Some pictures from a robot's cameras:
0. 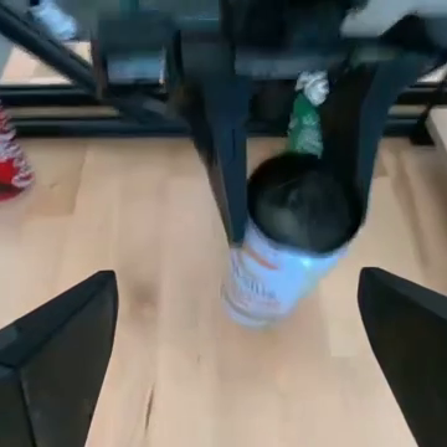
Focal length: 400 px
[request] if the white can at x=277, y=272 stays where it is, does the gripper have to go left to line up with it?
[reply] No.
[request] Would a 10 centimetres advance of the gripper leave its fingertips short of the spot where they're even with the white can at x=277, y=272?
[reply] No.
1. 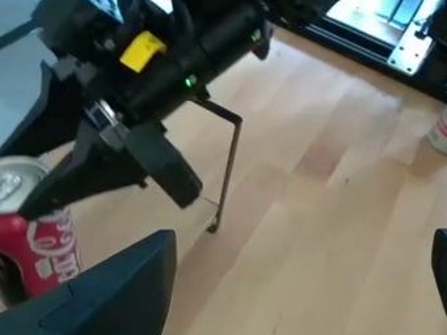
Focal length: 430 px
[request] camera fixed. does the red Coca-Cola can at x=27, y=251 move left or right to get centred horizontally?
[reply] Right.
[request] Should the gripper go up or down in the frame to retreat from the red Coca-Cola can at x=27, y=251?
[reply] Up.
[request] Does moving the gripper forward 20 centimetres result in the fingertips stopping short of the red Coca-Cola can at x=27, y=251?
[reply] No.
